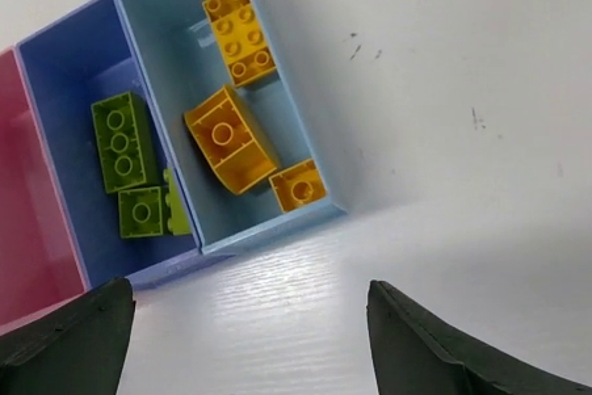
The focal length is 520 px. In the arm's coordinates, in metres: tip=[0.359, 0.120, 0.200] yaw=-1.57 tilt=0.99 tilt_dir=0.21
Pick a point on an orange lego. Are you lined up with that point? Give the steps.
Orange lego: pixel (222, 125)
Where the gripper would land if it went straight down: (351, 281)
Offset right in the picture: about -0.066 m
Offset up in the picture: about 0.091 m
Picture right, in the arm's axes = (cos(yaw), sin(yaw)) = (cos(-1.57), sin(-1.57)) = (0.001, -1.000)
Picture up, in the arm's axes = (-sin(yaw), cos(yaw)) = (1.000, 0.001)
Move = offset right * picture right + offset up * picture up = -0.066 * (0.001, -1.000) + 0.091 * (1.000, 0.001) = (0.091, 0.066) m
Goal = tip + move = (0.359, 0.120) + (0.091, 0.066) = (0.450, 0.186) m
Length of the move = sqrt(0.091^2 + 0.066^2) = 0.112 m
Lined up (within 0.02 m)? 0.112 >= 0.02, so no
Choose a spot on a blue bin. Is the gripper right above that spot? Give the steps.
Blue bin: pixel (160, 1)
Where the gripper would land if it went straight down: (351, 281)
Offset right in the picture: about -0.108 m
Offset up in the picture: about 0.174 m
Picture right, in the arm's axes = (cos(yaw), sin(yaw)) = (cos(-1.57), sin(-1.57)) = (0.001, -1.000)
Picture up, in the arm's axes = (-sin(yaw), cos(yaw)) = (1.000, 0.001)
Move = offset right * picture right + offset up * picture up = -0.108 * (0.001, -1.000) + 0.174 * (1.000, 0.001) = (0.174, 0.108) m
Goal = tip + move = (0.359, 0.120) + (0.174, 0.108) = (0.533, 0.228) m
Length of the move = sqrt(0.174^2 + 0.108^2) = 0.205 m
Lined up (within 0.02 m)? 0.205 >= 0.02, so no
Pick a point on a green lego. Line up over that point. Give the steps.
Green lego: pixel (122, 135)
Where the gripper would land if it went straight down: (351, 281)
Offset right in the picture: about -0.145 m
Offset up in the picture: about 0.096 m
Picture right, in the arm's axes = (cos(yaw), sin(yaw)) = (cos(-1.57), sin(-1.57)) = (0.001, -1.000)
Picture up, in the arm's axes = (-sin(yaw), cos(yaw)) = (1.000, 0.001)
Move = offset right * picture right + offset up * picture up = -0.145 * (0.001, -1.000) + 0.096 * (1.000, 0.001) = (0.096, 0.145) m
Goal = tip + move = (0.359, 0.120) + (0.096, 0.145) = (0.455, 0.265) m
Length of the move = sqrt(0.096^2 + 0.145^2) = 0.174 m
Lined up to begin with (within 0.02 m)? 0.174 >= 0.02, so no
